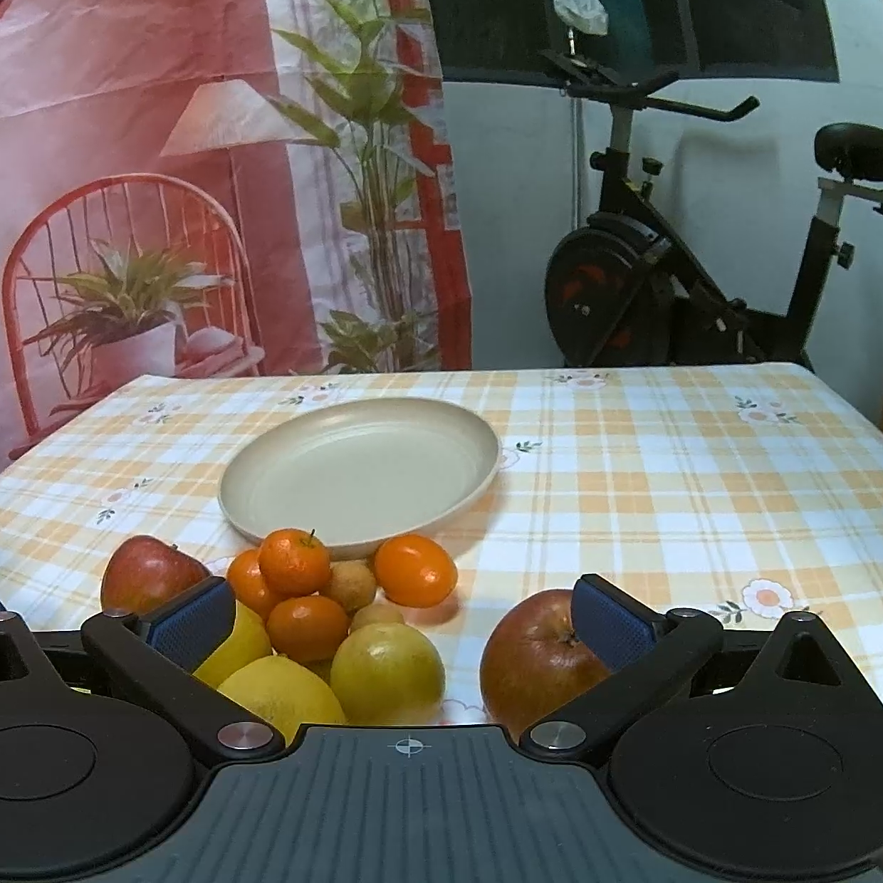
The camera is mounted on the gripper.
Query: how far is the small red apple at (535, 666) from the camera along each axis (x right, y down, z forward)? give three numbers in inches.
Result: [1.8, 2.8, 6.5]
